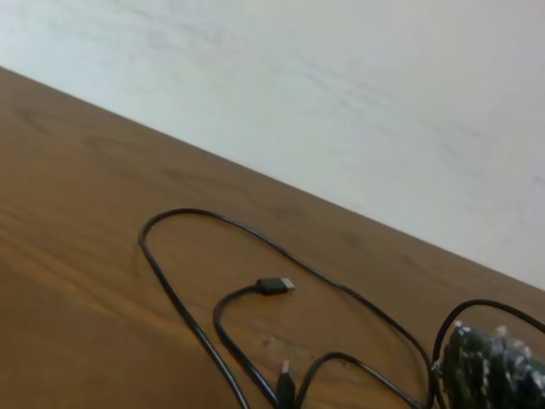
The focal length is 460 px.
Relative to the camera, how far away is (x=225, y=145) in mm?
620

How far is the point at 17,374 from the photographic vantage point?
245mm

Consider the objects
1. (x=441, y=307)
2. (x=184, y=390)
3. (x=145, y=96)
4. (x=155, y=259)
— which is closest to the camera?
(x=184, y=390)

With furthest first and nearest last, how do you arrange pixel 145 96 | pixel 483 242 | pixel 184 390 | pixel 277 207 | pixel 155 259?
1. pixel 483 242
2. pixel 145 96
3. pixel 277 207
4. pixel 155 259
5. pixel 184 390

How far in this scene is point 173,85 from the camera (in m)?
0.59

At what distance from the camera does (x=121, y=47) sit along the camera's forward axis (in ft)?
1.89

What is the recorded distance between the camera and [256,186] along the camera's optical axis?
1.903 ft

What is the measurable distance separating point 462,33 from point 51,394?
1.769ft

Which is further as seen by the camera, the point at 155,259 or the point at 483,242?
the point at 483,242

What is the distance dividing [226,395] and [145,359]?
59mm

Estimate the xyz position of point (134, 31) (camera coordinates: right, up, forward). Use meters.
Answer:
(-0.177, 0.222, 0.567)

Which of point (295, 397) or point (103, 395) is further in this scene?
point (295, 397)

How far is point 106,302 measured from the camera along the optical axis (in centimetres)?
31.9

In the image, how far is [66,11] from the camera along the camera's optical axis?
56.4 cm

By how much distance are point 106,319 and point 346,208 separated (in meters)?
0.39

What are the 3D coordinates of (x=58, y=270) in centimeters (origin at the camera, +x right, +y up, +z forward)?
(-16.2, -5.0, 32.4)

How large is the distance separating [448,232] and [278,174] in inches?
9.38

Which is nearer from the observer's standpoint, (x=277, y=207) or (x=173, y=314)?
(x=173, y=314)

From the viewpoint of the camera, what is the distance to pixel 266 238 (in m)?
0.48

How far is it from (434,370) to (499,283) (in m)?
0.26

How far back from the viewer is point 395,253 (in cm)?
56.9

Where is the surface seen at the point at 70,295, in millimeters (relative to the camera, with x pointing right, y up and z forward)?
(-145, -66, 310)

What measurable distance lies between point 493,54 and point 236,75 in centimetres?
29.1
